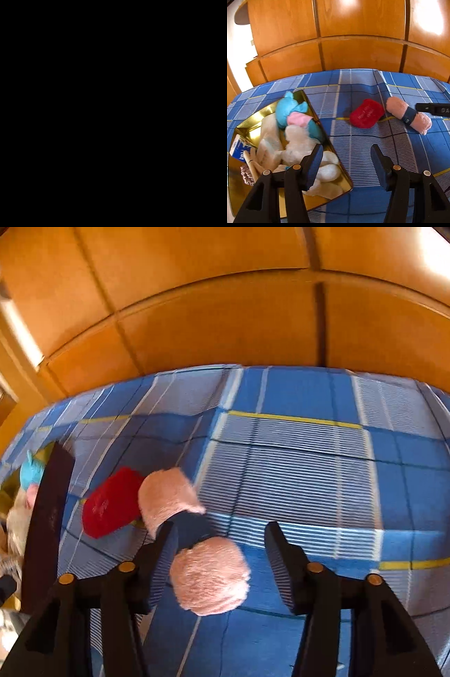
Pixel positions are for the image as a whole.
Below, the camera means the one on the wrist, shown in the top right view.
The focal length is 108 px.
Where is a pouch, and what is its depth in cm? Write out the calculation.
Position in the image: (366, 113)
Edges: (358, 106), (375, 123)
Span in pixels = sqrt((375 - 358)^2 + (123 - 106)^2) = 24 px
Physical span ≈ 5.4 cm
Distance from the camera = focal length * physical span / span in pixels = 108 * 5.4 / 24 = 24.3 cm
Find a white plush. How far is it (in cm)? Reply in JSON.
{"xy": [298, 135], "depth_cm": 16.7}
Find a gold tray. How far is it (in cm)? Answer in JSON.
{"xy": [258, 116], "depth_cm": 24.3}
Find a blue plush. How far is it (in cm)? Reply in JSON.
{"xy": [286, 109], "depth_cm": 21.3}
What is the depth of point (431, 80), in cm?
40.2
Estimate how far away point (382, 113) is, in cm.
24.8
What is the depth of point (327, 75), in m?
0.417
